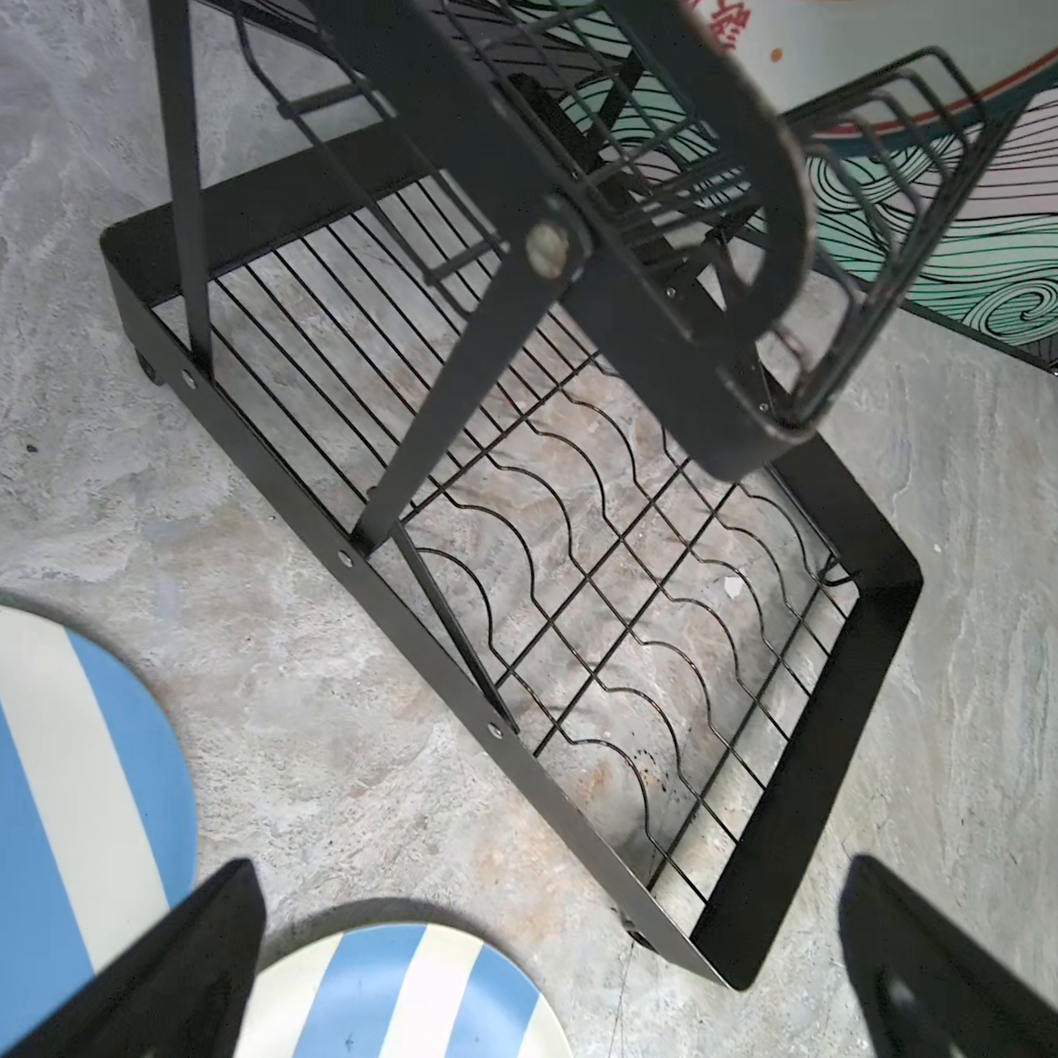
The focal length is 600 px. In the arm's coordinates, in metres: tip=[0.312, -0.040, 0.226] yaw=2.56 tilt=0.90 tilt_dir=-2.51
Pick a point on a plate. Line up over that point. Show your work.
Plate: pixel (388, 989)
Spot straight below the gripper: (363, 805)
Offset right in the image ≈ 0.018 m
Offset up in the image ≈ -0.071 m
Image right, in the arm's axes = (cos(yaw), sin(yaw)) = (cos(2.56), sin(2.56)) = (-0.836, 0.549)
Image up, in the arm's axes = (-sin(yaw), cos(yaw)) = (-0.549, -0.836)
Move = offset right · image right + offset up · image up = 0.018 · (-0.836, 0.549) + (-0.071) · (-0.549, -0.836) = (0.024, 0.069) m
Target = tip + move = (0.312, -0.040) + (0.024, 0.069) = (0.336, 0.029) m
Distance to move = √(0.024² + 0.069²) = 0.073 m
Lined up before moving (within 0.02 m)? 0.073 ≥ 0.02, so no
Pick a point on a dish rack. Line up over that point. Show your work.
Dish rack: pixel (506, 326)
Spot straight below the gripper: (363, 805)
Offset right in the image ≈ -0.011 m, ignoring height (the point only appears right of the landing spot because of the viewpoint)
Offset up in the image ≈ 0.092 m
Image right, in the arm's axes = (cos(yaw), sin(yaw)) = (cos(2.56), sin(2.56)) = (-0.836, 0.549)
Image up, in the arm's axes = (-sin(yaw), cos(yaw)) = (-0.549, -0.836)
Move = offset right · image right + offset up · image up = -0.011 · (-0.836, 0.549) + 0.092 · (-0.549, -0.836) = (-0.041, -0.083) m
Target = tip + move = (0.312, -0.040) + (-0.041, -0.083) = (0.271, -0.123) m
Distance to move = √((-0.041)² + (-0.083)²) = 0.093 m
Lined up before moving (within 0.02 m)? 0.093 ≥ 0.02, so no
